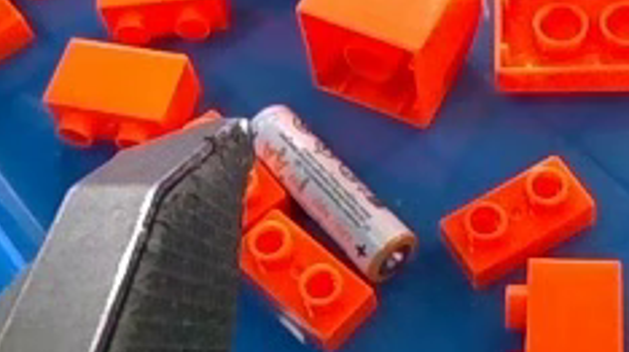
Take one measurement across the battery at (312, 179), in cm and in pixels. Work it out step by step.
Real span ≈ 4.3 cm
Edge pixels: (252, 118), (398, 265)
Span in pixels = √((398 - 252)² + (265 - 118)²) = 207 px
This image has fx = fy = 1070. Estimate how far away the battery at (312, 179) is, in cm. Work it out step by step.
Depth = focal length · real span / span in pixels = 1070 · 4.3 / 207 = 22.2 cm
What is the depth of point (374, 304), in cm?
20.2
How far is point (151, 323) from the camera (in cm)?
7.0
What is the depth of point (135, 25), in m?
0.242
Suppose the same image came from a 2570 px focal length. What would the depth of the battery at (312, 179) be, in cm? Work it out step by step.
Depth = focal length · real span / span in pixels = 2570 · 4.3 / 207 = 53.4 cm
